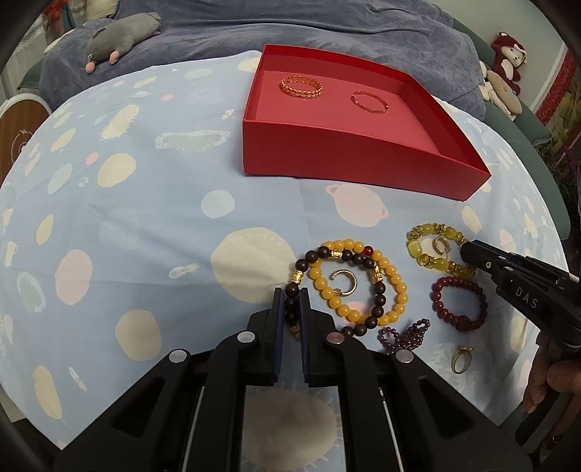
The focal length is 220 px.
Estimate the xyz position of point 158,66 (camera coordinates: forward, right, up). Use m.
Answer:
(0.286, -0.262, 0.334)

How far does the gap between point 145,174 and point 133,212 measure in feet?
0.128

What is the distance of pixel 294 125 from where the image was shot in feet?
0.421

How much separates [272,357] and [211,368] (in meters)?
0.022

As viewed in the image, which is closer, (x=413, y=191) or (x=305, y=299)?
(x=305, y=299)

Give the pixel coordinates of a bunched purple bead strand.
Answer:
(403, 335)

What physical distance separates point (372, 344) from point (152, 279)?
14.4cm

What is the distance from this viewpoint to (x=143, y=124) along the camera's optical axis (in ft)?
0.623

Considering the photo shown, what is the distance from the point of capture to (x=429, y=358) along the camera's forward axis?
0.117m

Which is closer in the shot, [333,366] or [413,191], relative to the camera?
[333,366]

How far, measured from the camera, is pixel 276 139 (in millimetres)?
138

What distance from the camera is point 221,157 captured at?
174mm

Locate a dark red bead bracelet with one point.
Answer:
[458, 303]

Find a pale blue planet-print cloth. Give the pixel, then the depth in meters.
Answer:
(127, 217), 0.137 meters

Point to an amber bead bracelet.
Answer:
(395, 286)

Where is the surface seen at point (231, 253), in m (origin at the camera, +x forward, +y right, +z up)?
(0.137, -0.037, -0.011)

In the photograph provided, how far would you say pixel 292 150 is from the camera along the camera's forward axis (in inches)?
5.78

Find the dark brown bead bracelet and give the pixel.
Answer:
[337, 290]

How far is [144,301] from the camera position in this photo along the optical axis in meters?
0.113

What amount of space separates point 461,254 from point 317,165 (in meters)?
0.152

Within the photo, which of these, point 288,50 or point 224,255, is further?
point 288,50

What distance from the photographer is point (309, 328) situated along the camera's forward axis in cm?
8.6
